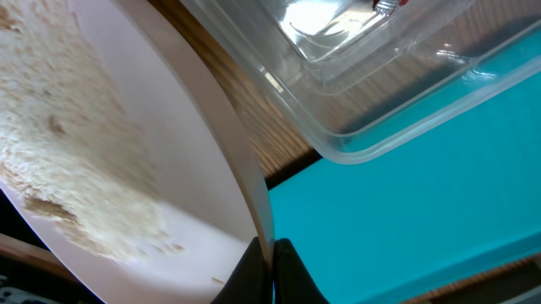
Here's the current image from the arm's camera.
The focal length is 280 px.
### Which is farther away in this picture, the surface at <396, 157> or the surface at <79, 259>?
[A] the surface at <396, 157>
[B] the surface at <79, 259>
[A] the surface at <396, 157>

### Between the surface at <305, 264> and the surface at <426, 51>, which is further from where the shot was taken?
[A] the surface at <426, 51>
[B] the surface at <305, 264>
[B] the surface at <305, 264>

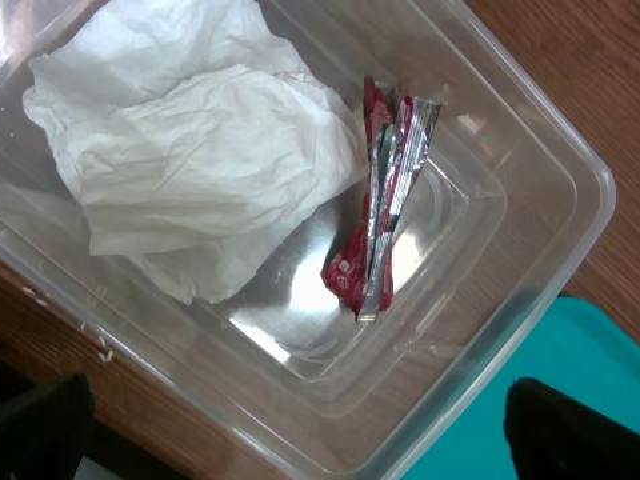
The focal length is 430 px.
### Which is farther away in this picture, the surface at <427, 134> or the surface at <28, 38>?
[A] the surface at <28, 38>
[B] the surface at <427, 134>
[A] the surface at <28, 38>

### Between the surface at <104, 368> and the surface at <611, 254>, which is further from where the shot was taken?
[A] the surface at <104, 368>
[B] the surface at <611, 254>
[B] the surface at <611, 254>

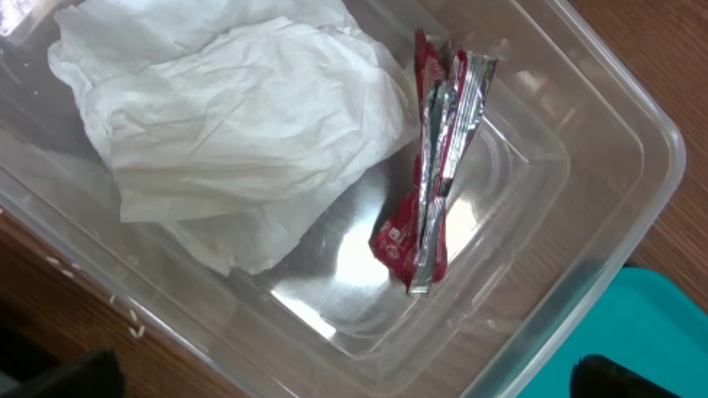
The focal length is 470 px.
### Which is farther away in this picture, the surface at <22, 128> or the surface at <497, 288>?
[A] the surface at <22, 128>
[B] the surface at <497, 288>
[B] the surface at <497, 288>

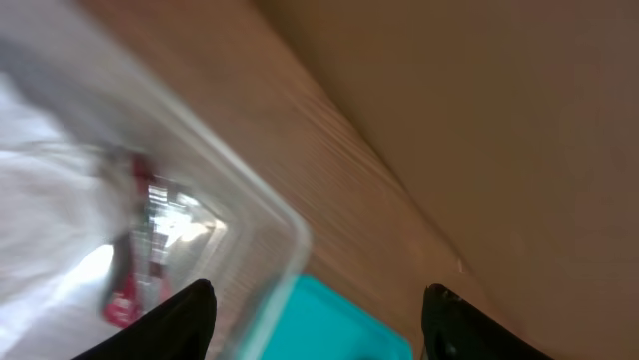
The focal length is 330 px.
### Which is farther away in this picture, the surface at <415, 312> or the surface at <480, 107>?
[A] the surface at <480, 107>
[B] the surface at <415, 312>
[B] the surface at <415, 312>

